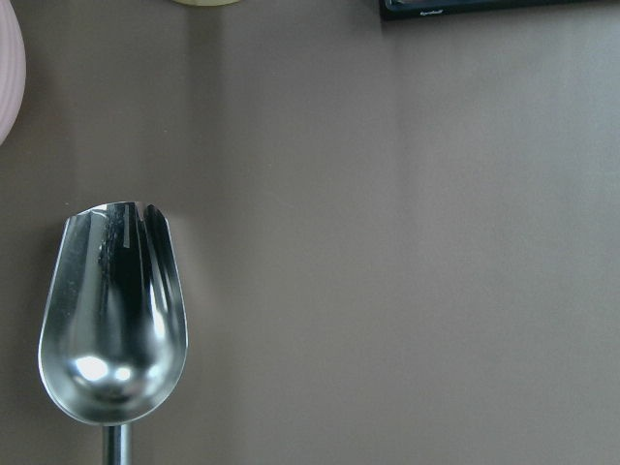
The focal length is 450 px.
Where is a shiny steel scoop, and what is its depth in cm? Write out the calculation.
Pixel: (110, 320)
Edges: (100, 424), (136, 204)
Apparent size = √((136 - 100)² + (424 - 204)²) = 223 px
Physical size ≈ 14.6 cm
Depth = focal length · physical size / apparent size = 450 · 14.6 / 223 = 29.5 cm
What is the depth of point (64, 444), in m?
0.333
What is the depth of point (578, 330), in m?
0.336
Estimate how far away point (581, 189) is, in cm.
33.1
